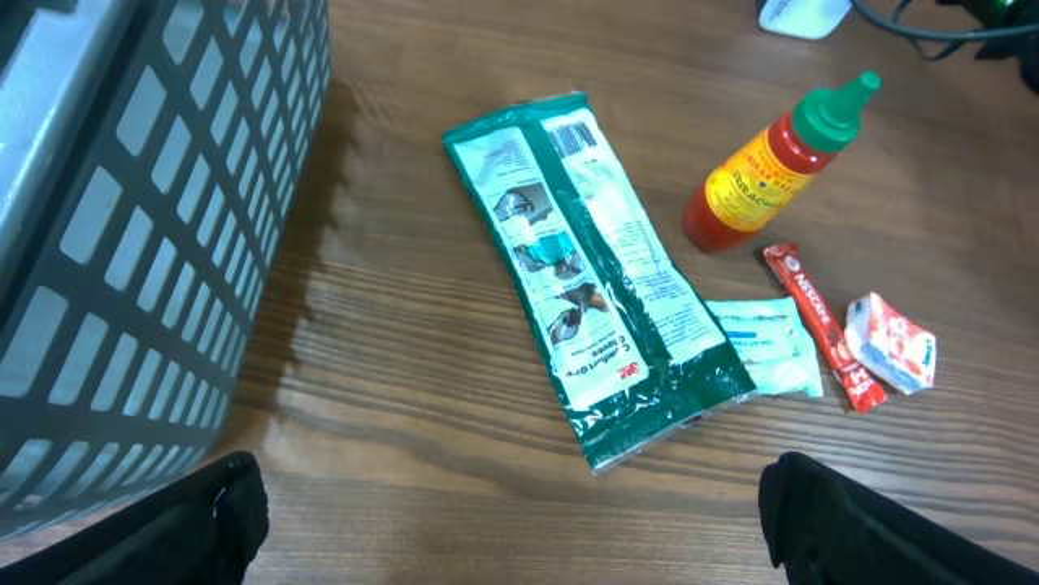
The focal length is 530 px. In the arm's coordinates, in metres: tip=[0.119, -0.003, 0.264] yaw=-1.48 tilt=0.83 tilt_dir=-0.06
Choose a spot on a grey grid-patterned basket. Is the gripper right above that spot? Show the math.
Grey grid-patterned basket: at (138, 267)
Going straight down, the gripper lands at: (447, 488)
Gap right in the picture ≈ -0.125 m
Gap up in the picture ≈ 0.073 m
Picture right, in the arm's axes = (cos(yaw), sin(yaw)) = (cos(-1.48), sin(-1.48)) = (0.091, -0.996)
Picture up, in the arm's axes = (-sin(yaw), cos(yaw)) = (0.996, 0.091)
Move = gap right * picture right + gap up * picture up = -0.125 * (0.091, -0.996) + 0.073 * (0.996, 0.091) = (0.061, 0.131) m
New position = tip + move = (0.119, -0.003) + (0.061, 0.131) = (0.180, 0.128) m
Distance to move = sqrt(0.061^2 + 0.131^2) = 0.145 m
Lined up (within 0.02 m)? 0.145 >= 0.02, so no
